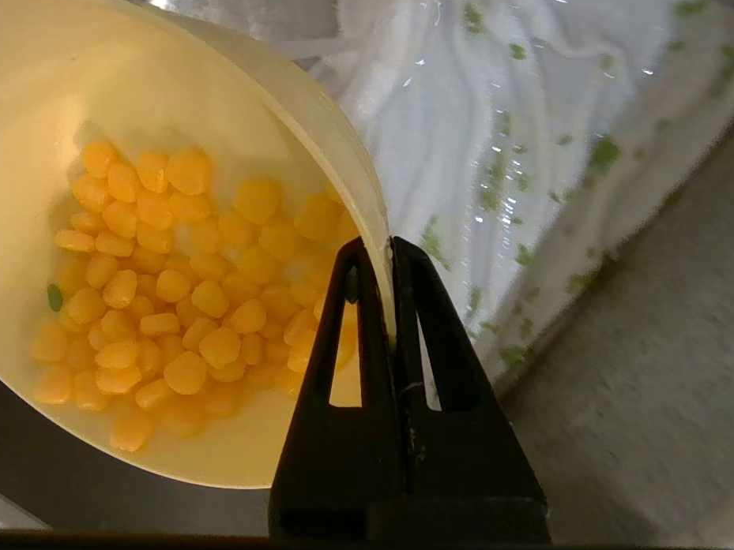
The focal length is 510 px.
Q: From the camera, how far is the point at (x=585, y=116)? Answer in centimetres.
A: Approximately 32 cm.
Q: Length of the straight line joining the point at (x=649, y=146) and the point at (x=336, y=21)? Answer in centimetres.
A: Approximately 21 cm.
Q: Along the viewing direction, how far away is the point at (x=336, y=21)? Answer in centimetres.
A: Approximately 33 cm.
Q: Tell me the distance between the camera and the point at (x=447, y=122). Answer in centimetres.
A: Approximately 34 cm.
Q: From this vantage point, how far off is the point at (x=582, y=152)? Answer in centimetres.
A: Approximately 33 cm.
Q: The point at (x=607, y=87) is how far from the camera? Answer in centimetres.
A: Approximately 31 cm.
